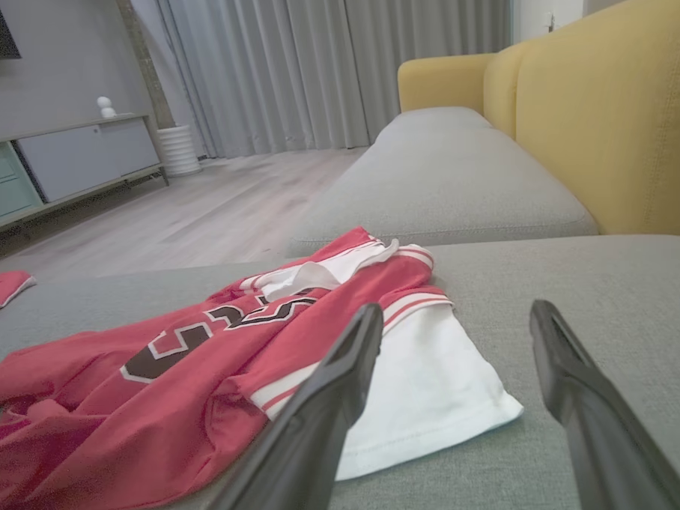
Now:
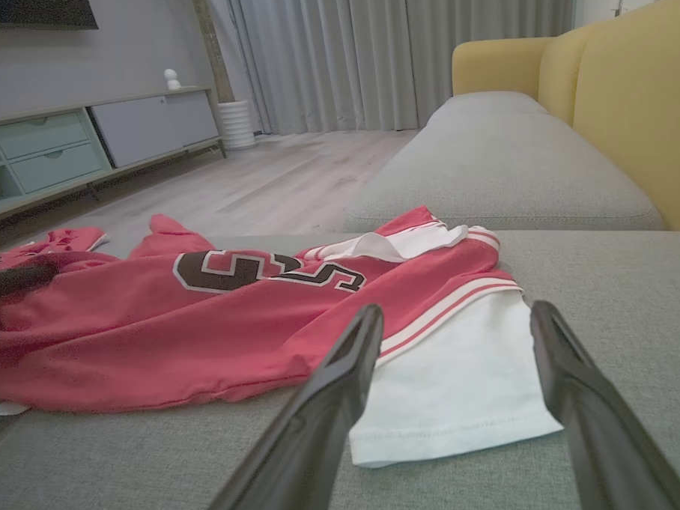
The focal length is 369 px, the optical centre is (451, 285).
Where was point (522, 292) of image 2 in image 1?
[452, 305]
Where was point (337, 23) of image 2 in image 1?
[279, 44]
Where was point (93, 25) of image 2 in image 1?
[15, 55]
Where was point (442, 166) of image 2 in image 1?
[386, 185]
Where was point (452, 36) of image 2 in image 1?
[397, 55]
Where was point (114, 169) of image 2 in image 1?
[45, 204]
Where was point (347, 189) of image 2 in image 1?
[299, 210]
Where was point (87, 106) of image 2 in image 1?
[12, 140]
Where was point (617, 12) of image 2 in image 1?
[550, 28]
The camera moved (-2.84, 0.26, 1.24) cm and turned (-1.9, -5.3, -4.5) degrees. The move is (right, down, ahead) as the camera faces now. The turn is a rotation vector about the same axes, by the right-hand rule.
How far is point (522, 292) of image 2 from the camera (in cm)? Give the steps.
In image 1: (452, 305)
Lens distortion: small
Without the rotation = (452, 305) rotated by (1.9, 5.3, 4.5) degrees = (485, 294)
Parallax in x = 485 - 522 = -37 px
Pixels from centre = 485 - 451 = 34 px
Depth = (focal length · move right - pixels from centre · move ahead) / parallax = (369 · (-2.84) - 34 · 1.24) / (-37) = (-1047.96 - 42.16) / (-37) = -1090.12 / (-37) = 29.5 cm
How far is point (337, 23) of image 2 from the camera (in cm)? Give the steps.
In image 1: (279, 44)
Lens distortion: small
Without the rotation = (279, 44) rotated by (1.9, 5.3, 4.5) degrees = (335, 24)
Parallax in x = 335 - 337 = -2 px, too small to triangulate
Estimated depth ≈ 316.5 cm
